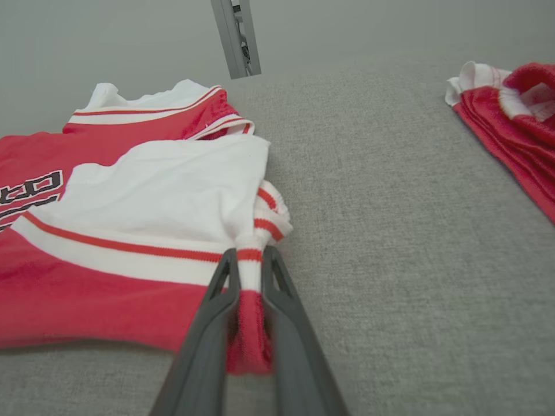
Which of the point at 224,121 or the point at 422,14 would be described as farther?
the point at 422,14

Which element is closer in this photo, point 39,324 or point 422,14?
point 39,324

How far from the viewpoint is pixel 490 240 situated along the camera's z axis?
0.130m

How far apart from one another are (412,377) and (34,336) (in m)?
0.157

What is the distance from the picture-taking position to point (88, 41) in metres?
0.548

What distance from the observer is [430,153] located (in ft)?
0.573

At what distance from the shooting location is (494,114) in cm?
18.1

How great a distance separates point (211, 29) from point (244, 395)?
24.66 inches

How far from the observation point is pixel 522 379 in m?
0.094

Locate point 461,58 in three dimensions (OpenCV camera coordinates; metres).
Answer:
(0.166, -0.135, 0.281)

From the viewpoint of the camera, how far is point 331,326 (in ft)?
0.363

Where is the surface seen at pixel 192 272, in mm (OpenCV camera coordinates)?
(-38, 29, 123)

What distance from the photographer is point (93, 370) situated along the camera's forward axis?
107 mm

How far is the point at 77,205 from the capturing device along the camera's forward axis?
0.163 meters

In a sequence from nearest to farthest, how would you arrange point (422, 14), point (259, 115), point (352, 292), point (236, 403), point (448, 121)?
1. point (236, 403)
2. point (352, 292)
3. point (448, 121)
4. point (259, 115)
5. point (422, 14)

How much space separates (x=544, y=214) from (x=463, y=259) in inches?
1.88

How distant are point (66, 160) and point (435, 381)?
273 millimetres

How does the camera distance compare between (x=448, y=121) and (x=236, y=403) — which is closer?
(x=236, y=403)

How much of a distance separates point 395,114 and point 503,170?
7.7 centimetres

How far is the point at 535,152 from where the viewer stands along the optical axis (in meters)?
0.152

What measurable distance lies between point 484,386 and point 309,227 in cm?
8.8

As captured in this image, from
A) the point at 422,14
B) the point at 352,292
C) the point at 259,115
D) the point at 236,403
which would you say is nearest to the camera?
the point at 236,403

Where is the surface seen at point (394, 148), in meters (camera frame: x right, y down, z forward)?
(0.069, -0.035, 0.181)
